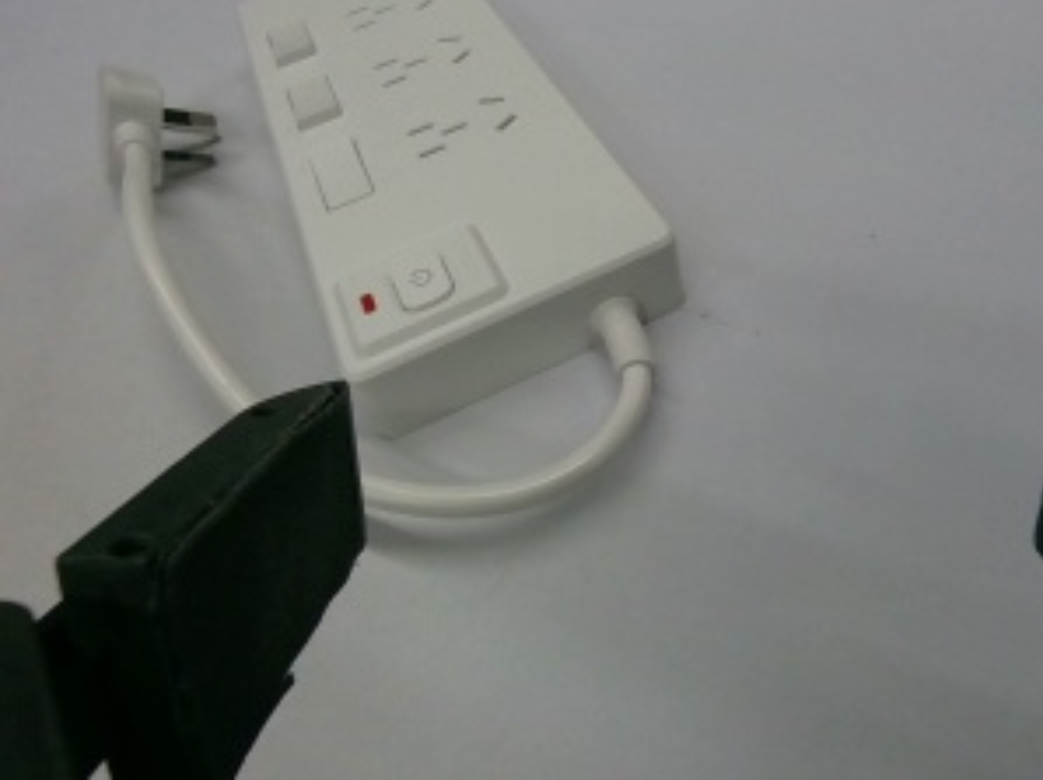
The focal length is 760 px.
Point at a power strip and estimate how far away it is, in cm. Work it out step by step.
Pixel: (484, 229)
Endpoints: (298, 227), (580, 123)
Apparent size = √((580 − 298)² + (227 − 123)²) = 301 px
True size ≈ 8.3 cm
Distance = focal length × true size ÷ apparent size = 760 × 8.3 ÷ 301 = 21.0 cm
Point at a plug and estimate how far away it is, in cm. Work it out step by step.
Pixel: (141, 120)
Endpoints: (157, 86), (163, 180)
Apparent size = √((163 − 157)² + (180 − 86)²) = 94 px
True size ≈ 3.1 cm
Distance = focal length × true size ÷ apparent size = 760 × 3.1 ÷ 94 = 25.1 cm
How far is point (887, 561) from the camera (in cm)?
15.4
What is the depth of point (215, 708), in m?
0.063
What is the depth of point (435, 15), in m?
0.268
